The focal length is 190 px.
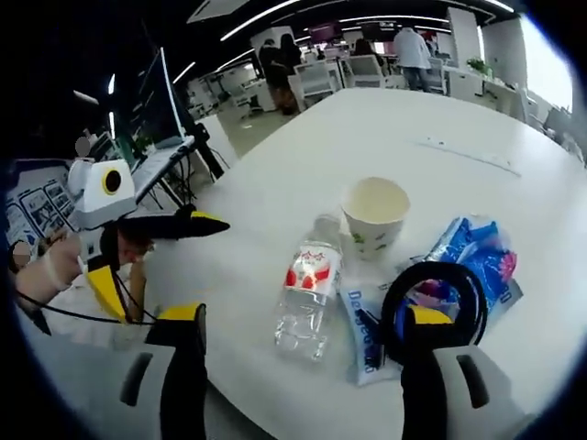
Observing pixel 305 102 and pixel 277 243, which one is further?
pixel 305 102

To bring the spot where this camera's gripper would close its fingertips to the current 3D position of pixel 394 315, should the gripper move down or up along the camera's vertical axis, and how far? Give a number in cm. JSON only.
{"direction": "down", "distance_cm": 3.2}

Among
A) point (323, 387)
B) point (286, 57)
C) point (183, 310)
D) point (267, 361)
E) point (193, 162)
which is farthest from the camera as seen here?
point (286, 57)

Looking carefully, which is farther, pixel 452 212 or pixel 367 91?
pixel 367 91

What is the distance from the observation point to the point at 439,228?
217mm

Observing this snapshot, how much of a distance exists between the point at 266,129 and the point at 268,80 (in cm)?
100.5

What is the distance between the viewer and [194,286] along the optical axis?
0.267 meters

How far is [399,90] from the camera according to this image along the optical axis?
682 mm

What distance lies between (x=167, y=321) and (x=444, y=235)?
0.874 feet

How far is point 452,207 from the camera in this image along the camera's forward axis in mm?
229

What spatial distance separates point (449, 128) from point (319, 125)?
1.286 ft

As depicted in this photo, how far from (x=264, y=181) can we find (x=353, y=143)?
220 millimetres

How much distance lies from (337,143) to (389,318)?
1.283ft

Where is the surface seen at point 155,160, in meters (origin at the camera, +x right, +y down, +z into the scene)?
(-0.366, -0.157, 0.363)

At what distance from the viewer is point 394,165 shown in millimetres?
325

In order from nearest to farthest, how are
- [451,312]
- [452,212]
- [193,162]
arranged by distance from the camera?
1. [451,312]
2. [452,212]
3. [193,162]

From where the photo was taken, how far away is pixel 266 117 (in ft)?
11.067

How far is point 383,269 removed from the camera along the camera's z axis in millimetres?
206

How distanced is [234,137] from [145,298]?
132.22 inches

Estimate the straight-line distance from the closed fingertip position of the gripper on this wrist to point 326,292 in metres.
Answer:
0.039

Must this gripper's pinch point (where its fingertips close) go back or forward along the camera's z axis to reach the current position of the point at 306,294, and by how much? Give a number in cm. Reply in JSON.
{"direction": "forward", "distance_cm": 3.7}

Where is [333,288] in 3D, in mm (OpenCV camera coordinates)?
(29, 60, 171)

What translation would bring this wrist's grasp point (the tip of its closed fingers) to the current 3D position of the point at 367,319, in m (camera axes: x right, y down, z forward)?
(0.051, 0.036, 0.035)

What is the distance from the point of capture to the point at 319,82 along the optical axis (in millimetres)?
2209

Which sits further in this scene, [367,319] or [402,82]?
[402,82]

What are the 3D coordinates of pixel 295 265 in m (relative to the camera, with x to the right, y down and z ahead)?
(-0.006, 0.041, 0.185)

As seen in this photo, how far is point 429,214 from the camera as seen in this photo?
0.774 ft
